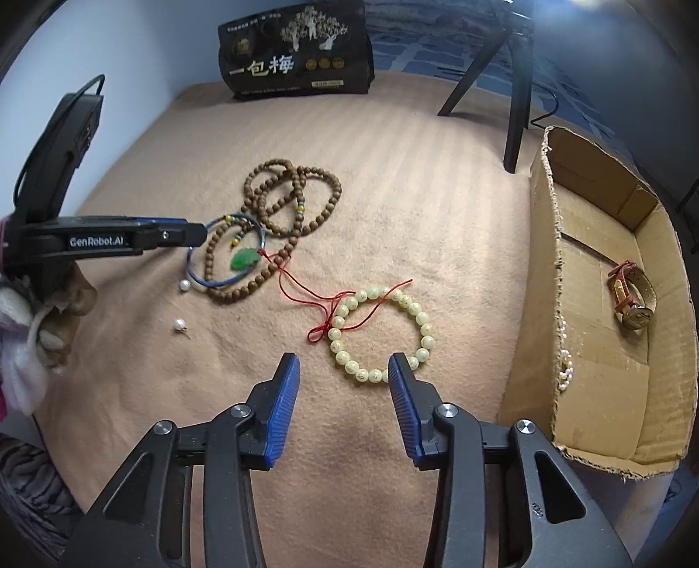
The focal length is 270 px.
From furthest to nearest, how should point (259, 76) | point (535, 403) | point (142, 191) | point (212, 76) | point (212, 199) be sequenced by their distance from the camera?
point (212, 76) → point (259, 76) → point (142, 191) → point (212, 199) → point (535, 403)

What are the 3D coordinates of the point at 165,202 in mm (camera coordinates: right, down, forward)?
(-203, -100, 245)

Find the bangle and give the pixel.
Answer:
(262, 239)

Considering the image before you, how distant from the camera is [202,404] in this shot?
0.485ft

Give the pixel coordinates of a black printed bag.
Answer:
(297, 57)

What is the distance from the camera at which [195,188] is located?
24.7cm

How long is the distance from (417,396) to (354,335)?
76 millimetres

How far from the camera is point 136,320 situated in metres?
0.18

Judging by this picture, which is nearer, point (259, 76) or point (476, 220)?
point (476, 220)

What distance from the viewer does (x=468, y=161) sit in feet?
0.73

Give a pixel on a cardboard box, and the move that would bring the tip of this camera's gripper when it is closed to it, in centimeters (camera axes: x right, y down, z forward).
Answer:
(546, 271), offset (10.6, -4.7, -1.7)

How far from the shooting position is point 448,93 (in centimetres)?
29.4

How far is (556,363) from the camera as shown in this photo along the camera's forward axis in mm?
77

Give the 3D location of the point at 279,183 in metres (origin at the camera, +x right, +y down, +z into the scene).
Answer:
(-0.059, -0.097, 0.227)

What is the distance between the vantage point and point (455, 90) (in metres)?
0.23

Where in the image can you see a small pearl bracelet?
(566, 372)

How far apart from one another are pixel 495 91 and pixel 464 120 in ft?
0.67

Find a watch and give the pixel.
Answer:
(634, 302)

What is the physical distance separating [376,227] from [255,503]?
205mm

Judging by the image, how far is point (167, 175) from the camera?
0.27 m

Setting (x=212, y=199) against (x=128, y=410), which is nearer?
(x=128, y=410)

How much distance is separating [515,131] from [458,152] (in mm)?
68

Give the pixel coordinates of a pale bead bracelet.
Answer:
[424,319]
